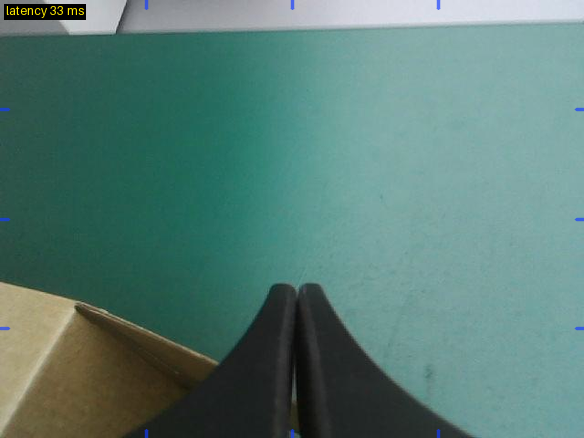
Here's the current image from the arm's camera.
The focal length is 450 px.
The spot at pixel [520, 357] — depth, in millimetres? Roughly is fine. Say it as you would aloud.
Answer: three hundred sixteen millimetres
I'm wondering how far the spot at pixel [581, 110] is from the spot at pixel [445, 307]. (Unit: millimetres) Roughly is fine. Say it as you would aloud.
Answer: two hundred twenty-three millimetres
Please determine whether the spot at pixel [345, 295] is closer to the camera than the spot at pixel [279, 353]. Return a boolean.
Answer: false
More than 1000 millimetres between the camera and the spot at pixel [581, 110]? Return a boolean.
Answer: false
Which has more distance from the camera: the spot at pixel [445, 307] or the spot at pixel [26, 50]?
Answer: the spot at pixel [26, 50]
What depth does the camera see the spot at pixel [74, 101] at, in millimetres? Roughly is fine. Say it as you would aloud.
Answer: five hundred twenty millimetres
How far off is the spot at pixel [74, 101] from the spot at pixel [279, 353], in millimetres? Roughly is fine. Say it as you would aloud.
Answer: five hundred nineteen millimetres
